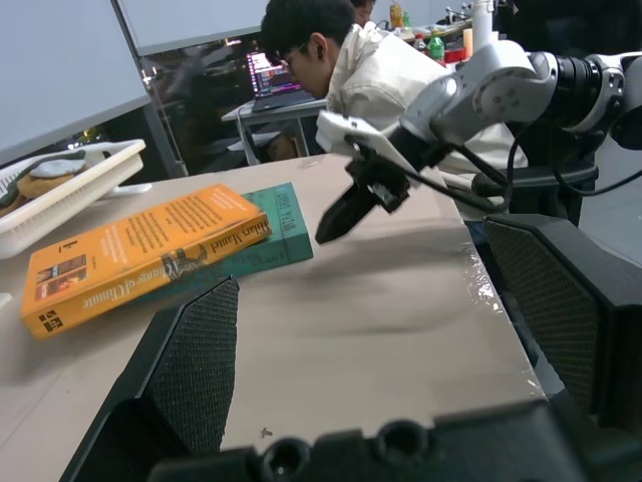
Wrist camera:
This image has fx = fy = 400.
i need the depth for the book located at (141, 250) 0.36 m
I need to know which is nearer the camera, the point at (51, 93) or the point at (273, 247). The point at (273, 247)
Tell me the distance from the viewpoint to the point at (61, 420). 0.28 m
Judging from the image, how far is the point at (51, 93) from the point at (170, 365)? 1.10 m
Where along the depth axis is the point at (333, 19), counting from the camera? 0.87 m
